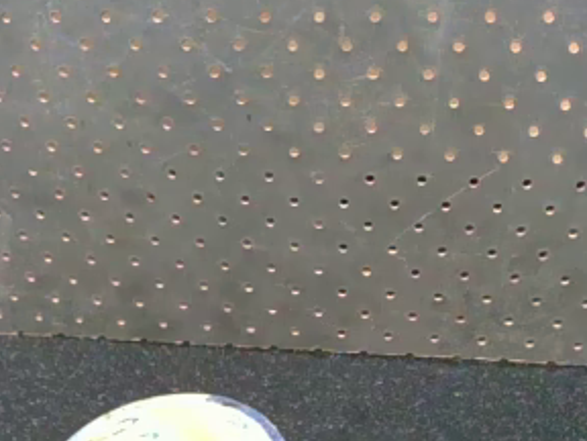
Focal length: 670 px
Q: What's the camera depth reading for pixel (151,362) in millimetres? Just the number.
A: 373
Q: Depth reading at pixel (323,111) in millimetres? Just the number.
A: 327
Q: I need the actual distance from pixel (221,305) to pixel (414,388), not the on-screen one. [millimetres] Just the number.
A: 116
Q: Camera distance of pixel (300,119) in millimetres? Just the number.
A: 330
Q: From the viewpoint of this shot, is pixel (414,388) under 100 millimetres away?
A: Nope
Q: What's the camera depth reading for pixel (221,305) in millimetres? Just the number.
A: 374
Q: If you stretched a string from pixel (471,278) straight to pixel (388,425), how long would it be in millimetres? Just the number.
A: 88
Q: Distance from pixel (151,362) to pixel (323,111) in millimetres? Just the number.
A: 169
